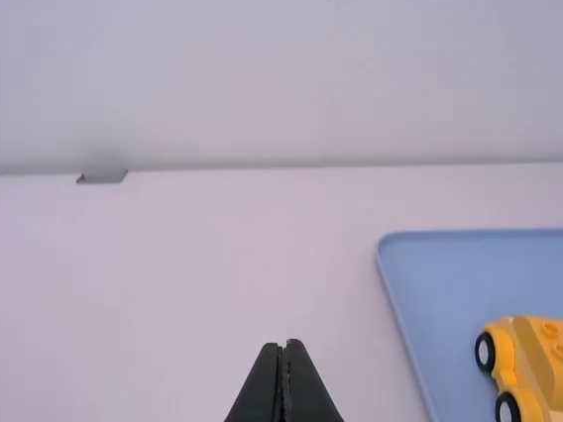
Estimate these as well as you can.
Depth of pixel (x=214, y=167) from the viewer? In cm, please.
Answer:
approximately 58.7 cm
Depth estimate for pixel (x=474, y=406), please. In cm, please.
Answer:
approximately 26.3 cm
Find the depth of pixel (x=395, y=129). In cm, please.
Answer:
approximately 55.9 cm
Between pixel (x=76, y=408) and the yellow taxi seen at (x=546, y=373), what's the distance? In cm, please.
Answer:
approximately 30.8 cm
